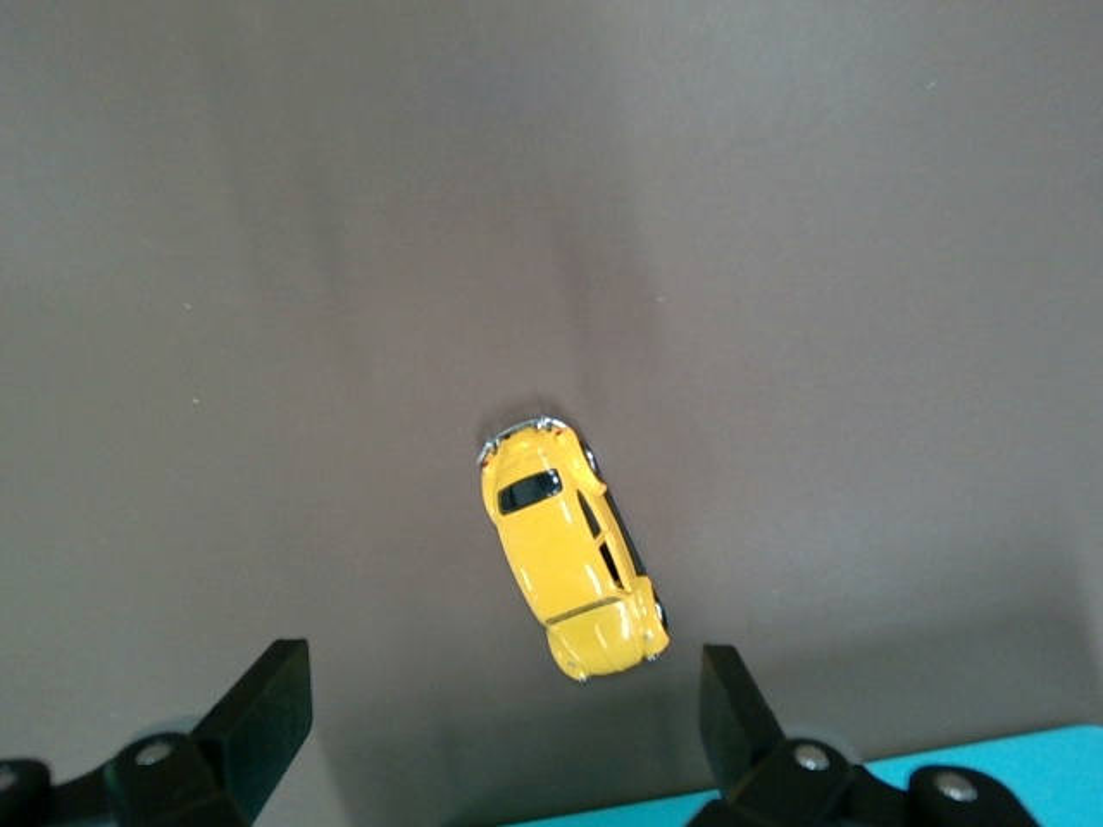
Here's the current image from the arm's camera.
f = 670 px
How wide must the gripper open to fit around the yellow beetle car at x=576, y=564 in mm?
~47 millimetres

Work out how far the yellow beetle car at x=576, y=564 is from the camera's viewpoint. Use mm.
~252 millimetres

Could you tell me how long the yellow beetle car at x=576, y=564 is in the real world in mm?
~106 millimetres

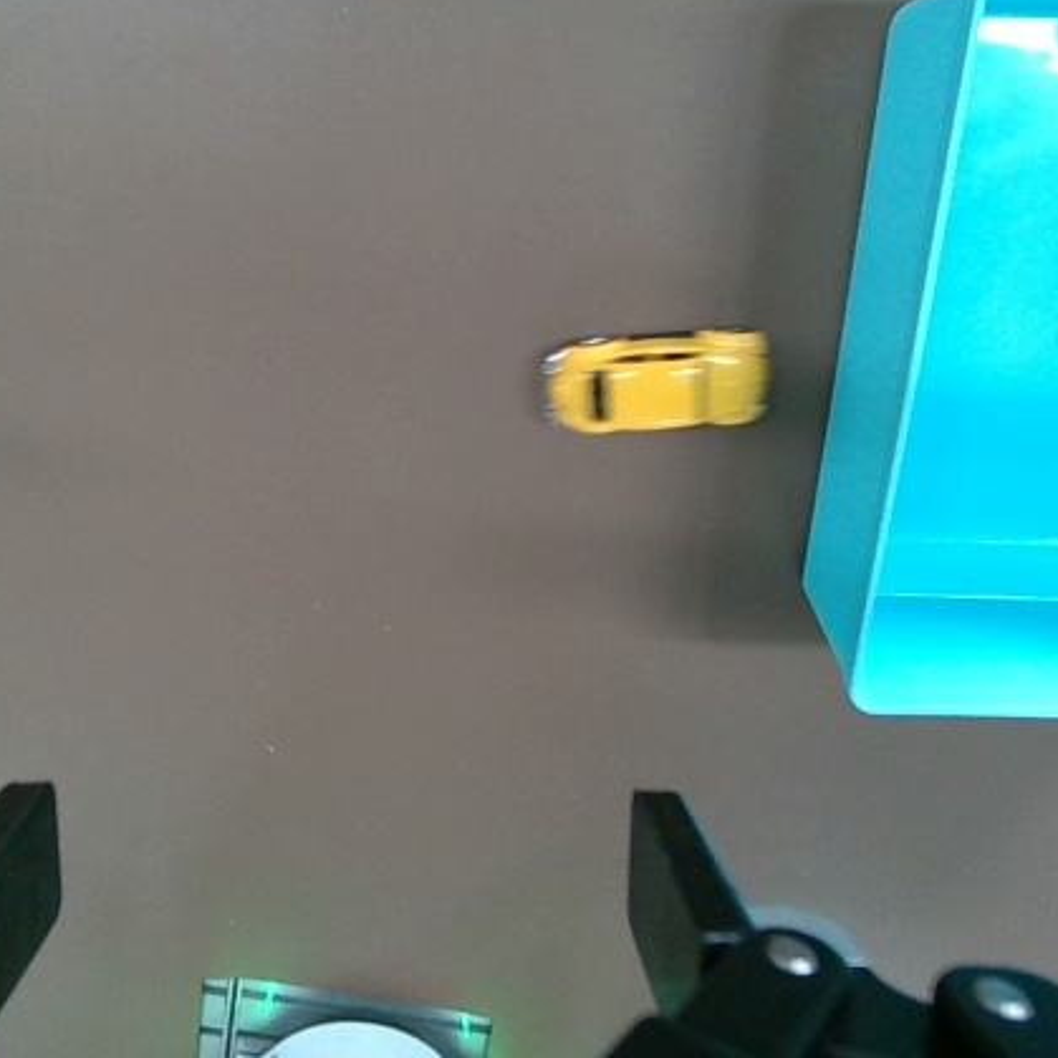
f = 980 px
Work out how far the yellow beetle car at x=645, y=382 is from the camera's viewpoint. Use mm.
~476 millimetres

